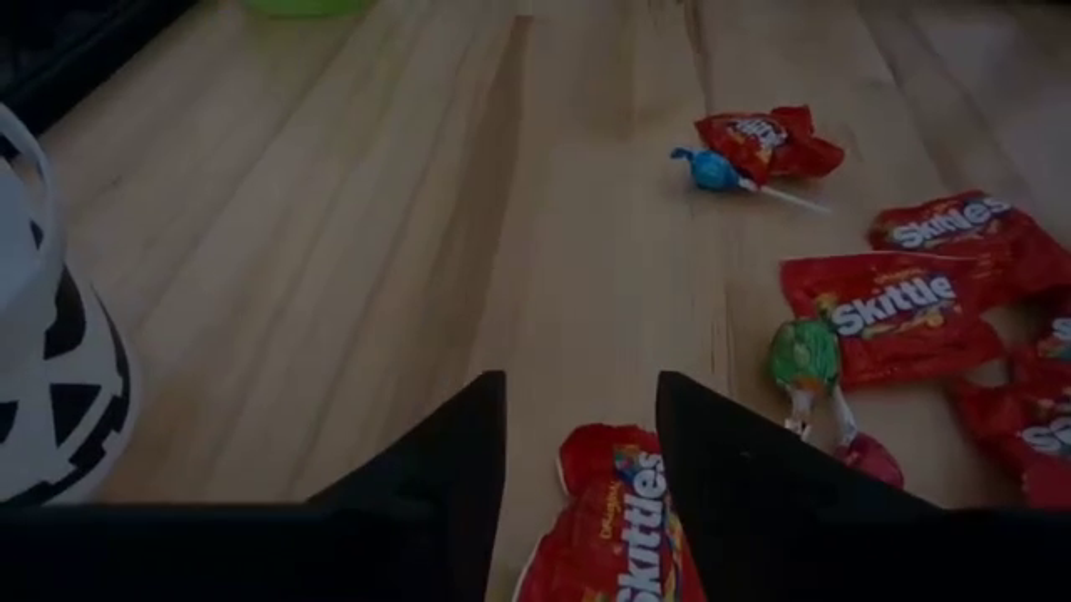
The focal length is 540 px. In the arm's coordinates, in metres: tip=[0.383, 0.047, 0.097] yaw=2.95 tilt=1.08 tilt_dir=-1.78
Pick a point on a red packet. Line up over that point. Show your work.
Red packet: pixel (611, 519)
Going straight down, the gripper lands at: (563, 544)
Error right in the image ≈ 0.016 m
Error up in the image ≈ 0.007 m
Image right, in the arm's axes = (cos(yaw), sin(yaw)) = (cos(2.95), sin(2.95)) = (-0.982, 0.190)
Image up, in the arm's axes = (-sin(yaw), cos(yaw)) = (-0.190, -0.982)
Move = error right × image right + error up × image up = 0.016 × (-0.982, 0.190) + 0.007 × (-0.190, -0.982) = (-0.017, -0.004) m
New position = tip + move = (0.383, 0.047) + (-0.017, -0.004) = (0.366, 0.043) m
Distance to move = √((-0.017)² + (-0.004)²) = 0.017 m
Lined up already (within 0.02 m)? 0.017 < 0.02, so yes
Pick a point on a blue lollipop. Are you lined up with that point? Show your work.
Blue lollipop: pixel (712, 171)
Going straight down, the gripper lands at: (563, 544)
Error right in the image ≈ 0.084 m
Error up in the image ≈ 0.190 m
Image right, in the arm's axes = (cos(yaw), sin(yaw)) = (cos(2.95), sin(2.95)) = (-0.982, 0.190)
Image up, in the arm's axes = (-sin(yaw), cos(yaw)) = (-0.190, -0.982)
Move = error right × image right + error up × image up = 0.084 × (-0.982, 0.190) + 0.190 × (-0.190, -0.982) = (-0.119, -0.171) m
New position = tip + move = (0.383, 0.047) + (-0.119, -0.171) = (0.264, -0.124) m
Distance to move = √((-0.119)² + (-0.171)²) = 0.208 m
Lined up (within 0.02 m)? 0.208 ≥ 0.02, so no
